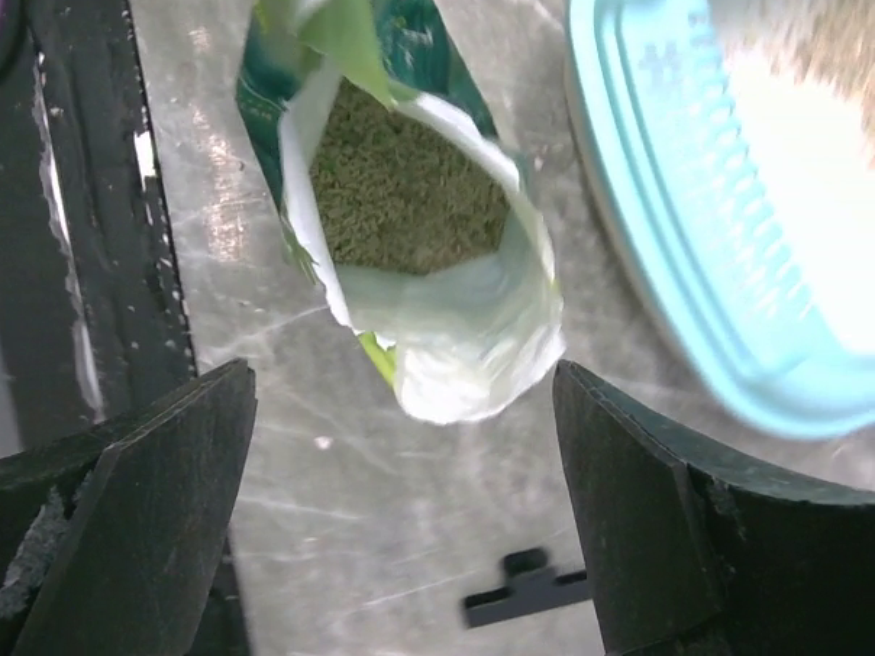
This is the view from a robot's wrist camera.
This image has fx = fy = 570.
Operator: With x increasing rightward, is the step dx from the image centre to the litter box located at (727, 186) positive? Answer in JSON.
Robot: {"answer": "yes"}
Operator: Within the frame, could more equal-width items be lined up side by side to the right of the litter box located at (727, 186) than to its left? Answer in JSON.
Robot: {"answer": "no"}
